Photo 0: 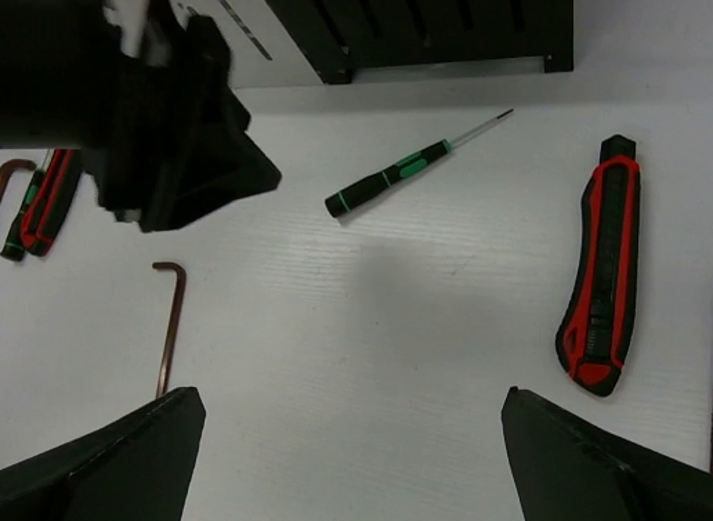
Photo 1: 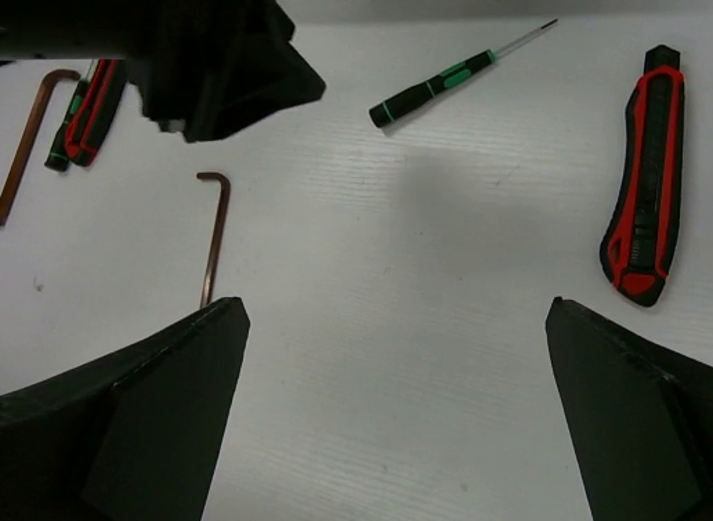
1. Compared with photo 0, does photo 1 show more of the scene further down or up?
down
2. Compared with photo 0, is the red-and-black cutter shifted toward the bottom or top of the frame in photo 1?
top
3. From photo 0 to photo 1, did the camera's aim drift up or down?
down
